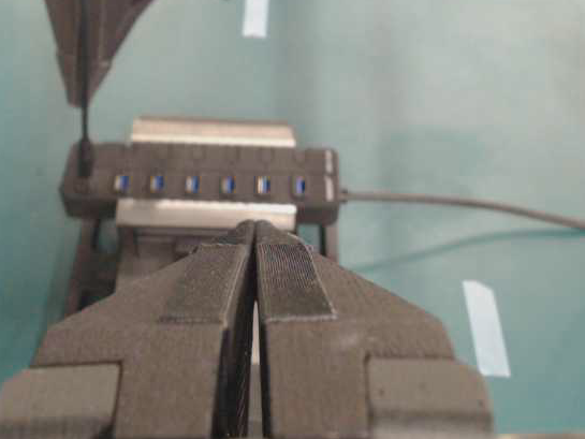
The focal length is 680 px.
(1) Please report the distance between the lens and the spot at pixel (459, 166).
Solution: 19.5 inches
(2) Does the spot at pixel (8, 9) lie farther from the camera than the spot at pixel (336, 169)? Reply YES or NO.
Solution: YES
(3) From this vantage point, how far off is the spot at pixel (6, 96)?
Solution: 19.9 inches
(4) What's the distance to the spot at pixel (253, 149) from the camera position?
Solution: 16.4 inches
(5) how far is the spot at pixel (8, 9) from the spot at pixel (336, 169) in real life
Solution: 13.4 inches
(6) what is distance of the spot at pixel (487, 115) to the camera
Solution: 20.8 inches
